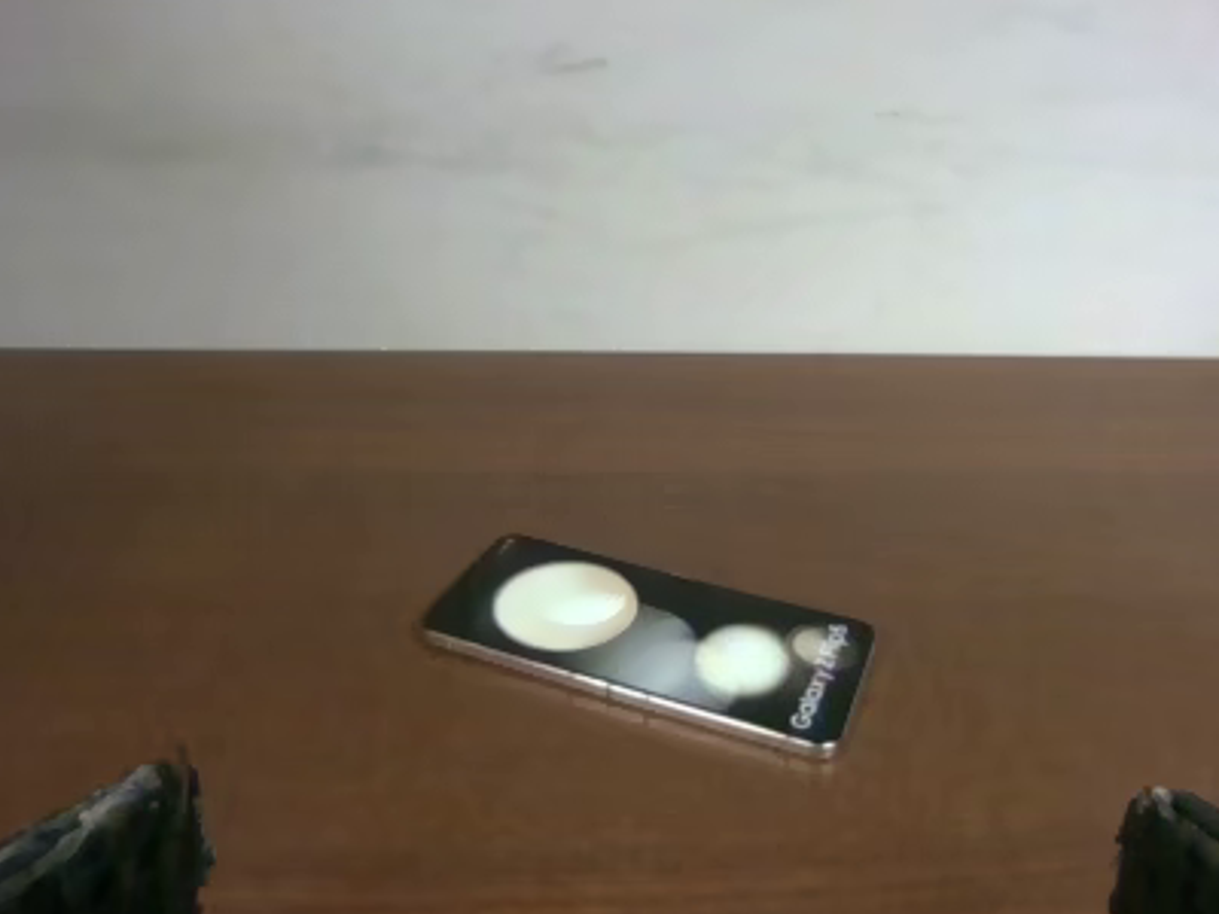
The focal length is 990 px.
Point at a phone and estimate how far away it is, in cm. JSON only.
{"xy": [717, 656], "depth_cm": 37.1}
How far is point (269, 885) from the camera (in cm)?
29.0
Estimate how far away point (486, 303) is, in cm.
60.6
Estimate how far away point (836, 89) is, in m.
0.546
